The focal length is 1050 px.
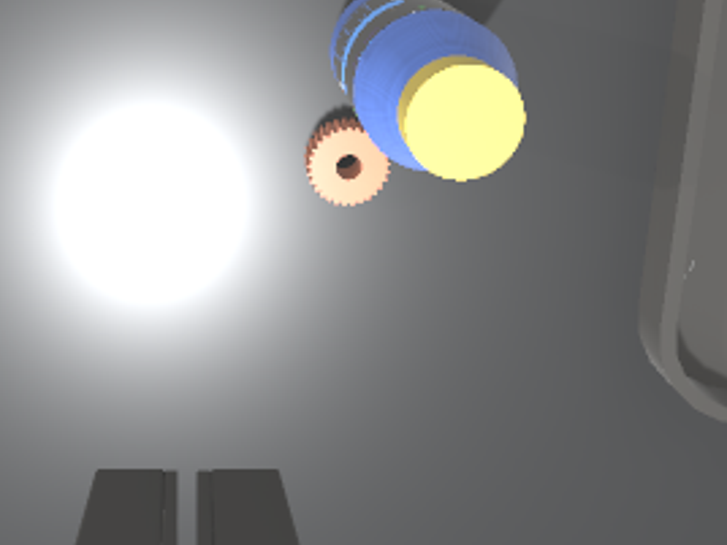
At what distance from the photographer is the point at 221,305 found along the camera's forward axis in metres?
0.40

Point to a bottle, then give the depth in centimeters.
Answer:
(427, 82), 26.7 centimeters

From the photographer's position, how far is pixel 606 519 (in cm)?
46.0

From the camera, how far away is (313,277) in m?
0.40

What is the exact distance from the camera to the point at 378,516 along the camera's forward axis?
0.45m

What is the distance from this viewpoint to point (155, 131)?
374 mm

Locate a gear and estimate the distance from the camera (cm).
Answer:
[351,177], 37.7 cm
